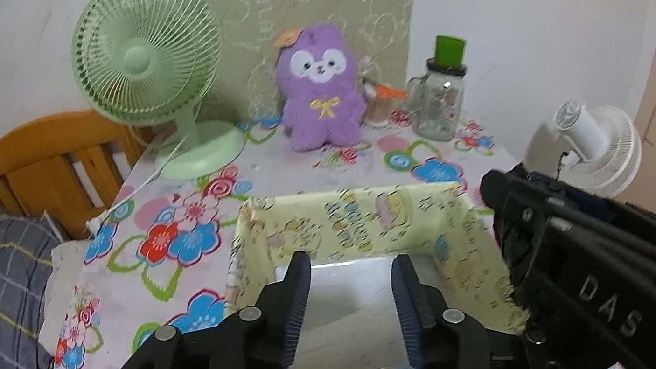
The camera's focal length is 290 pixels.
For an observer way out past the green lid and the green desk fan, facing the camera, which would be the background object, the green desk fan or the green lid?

the green desk fan

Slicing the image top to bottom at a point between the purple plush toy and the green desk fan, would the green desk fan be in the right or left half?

left

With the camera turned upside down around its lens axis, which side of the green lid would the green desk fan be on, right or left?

right

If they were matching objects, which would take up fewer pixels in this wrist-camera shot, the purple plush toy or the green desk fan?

the purple plush toy

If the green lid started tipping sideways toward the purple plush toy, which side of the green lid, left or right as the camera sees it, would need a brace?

left

